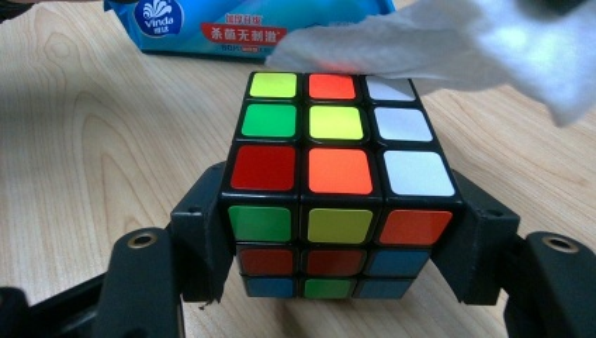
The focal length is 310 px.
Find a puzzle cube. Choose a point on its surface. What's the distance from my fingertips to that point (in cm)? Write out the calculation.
Where the fingertips would meet: at (321, 192), depth ≈ 11.2 cm
Puzzle cube: at (335, 190), depth ≈ 7.2 cm
Ahead = object depth - fingertip depth = 7.2 - 11.2 = -4.0 cm
Right of the fingertips ≈ 0.0 cm
Down from the fingertips ≈ -0.3 cm
Distance = √(ahead² + right² + down²) = √((-4.0)² + 0.0² + (-0.3)²) = 4.0 cm
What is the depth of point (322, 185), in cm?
7.3
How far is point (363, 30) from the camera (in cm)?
9.5
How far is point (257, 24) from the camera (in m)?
0.21
